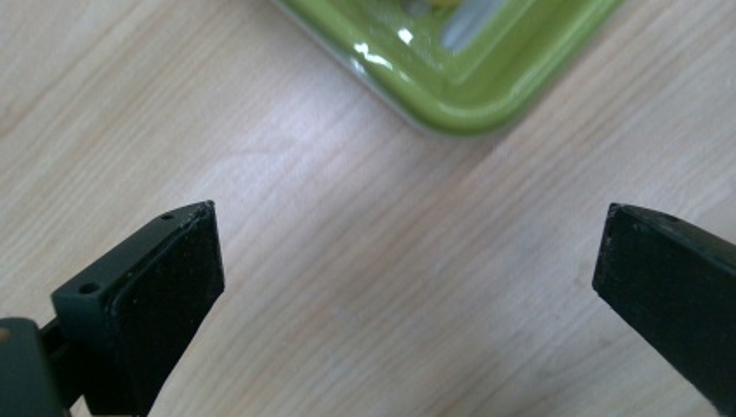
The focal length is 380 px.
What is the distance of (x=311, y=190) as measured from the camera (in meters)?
0.146

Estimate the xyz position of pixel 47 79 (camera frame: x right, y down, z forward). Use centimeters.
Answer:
(-12.8, -5.2, 15.0)

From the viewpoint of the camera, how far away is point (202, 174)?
0.149 m

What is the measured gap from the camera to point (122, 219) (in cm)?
15.5

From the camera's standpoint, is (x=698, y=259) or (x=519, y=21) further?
(x=519, y=21)

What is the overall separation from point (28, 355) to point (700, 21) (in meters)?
0.195

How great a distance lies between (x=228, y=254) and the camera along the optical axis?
15.3 centimetres

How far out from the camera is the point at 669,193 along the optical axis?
13.5 cm

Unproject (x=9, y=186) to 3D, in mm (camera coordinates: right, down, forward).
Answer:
(-152, -9, 158)

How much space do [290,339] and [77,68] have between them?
0.452ft

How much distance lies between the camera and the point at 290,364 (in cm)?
15.8

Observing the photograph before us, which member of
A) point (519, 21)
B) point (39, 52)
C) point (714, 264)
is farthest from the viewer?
point (39, 52)

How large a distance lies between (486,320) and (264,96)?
121 millimetres

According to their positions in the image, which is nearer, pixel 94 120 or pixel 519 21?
pixel 519 21

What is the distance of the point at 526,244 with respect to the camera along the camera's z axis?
0.142 meters

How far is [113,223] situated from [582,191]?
186mm

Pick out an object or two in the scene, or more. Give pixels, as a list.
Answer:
- green dish (469,82)

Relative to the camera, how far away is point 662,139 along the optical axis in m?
0.133
